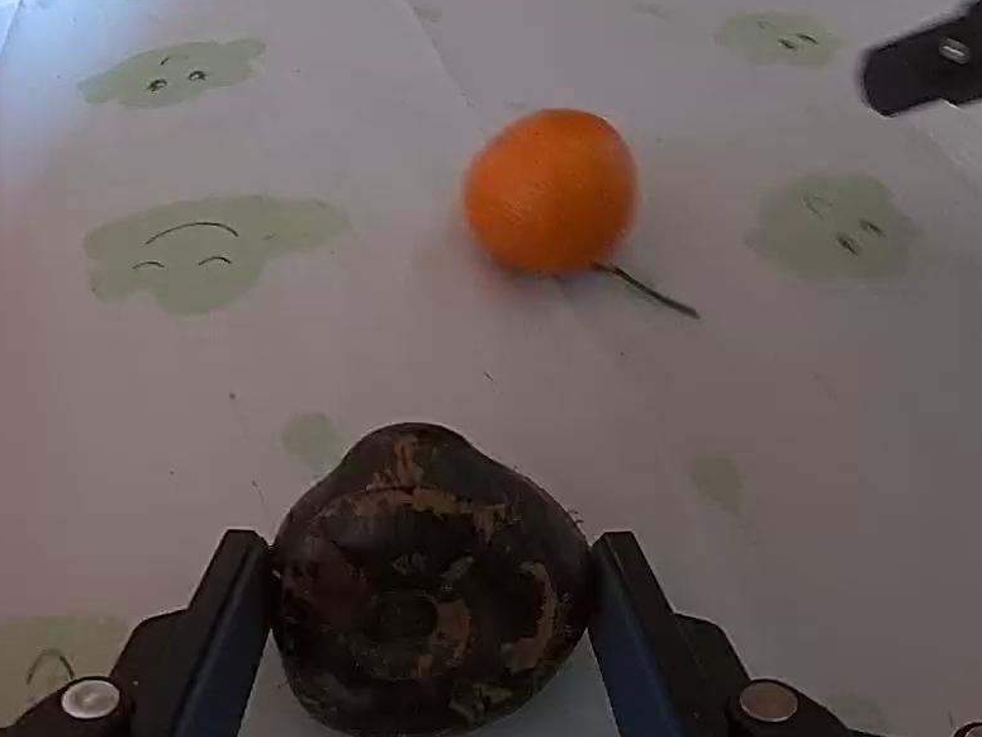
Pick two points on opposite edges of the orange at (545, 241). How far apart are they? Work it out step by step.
Real size ≈ 3.7 cm
Endpoints: (492, 263), (638, 203)
Size in pixels = √((638 − 492)² + (263 − 203)²) = 158 px
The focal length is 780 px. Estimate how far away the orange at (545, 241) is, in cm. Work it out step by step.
Distance from the camera = focal length × real size / size in pixels = 780 × 3.7 / 158 = 18.3 cm
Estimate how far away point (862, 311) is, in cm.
18.3
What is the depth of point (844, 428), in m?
0.159
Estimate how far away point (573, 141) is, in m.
0.171
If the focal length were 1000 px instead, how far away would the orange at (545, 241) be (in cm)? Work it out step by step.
Distance from the camera = focal length × real size / size in pixels = 1000 × 3.7 / 158 = 23.4 cm
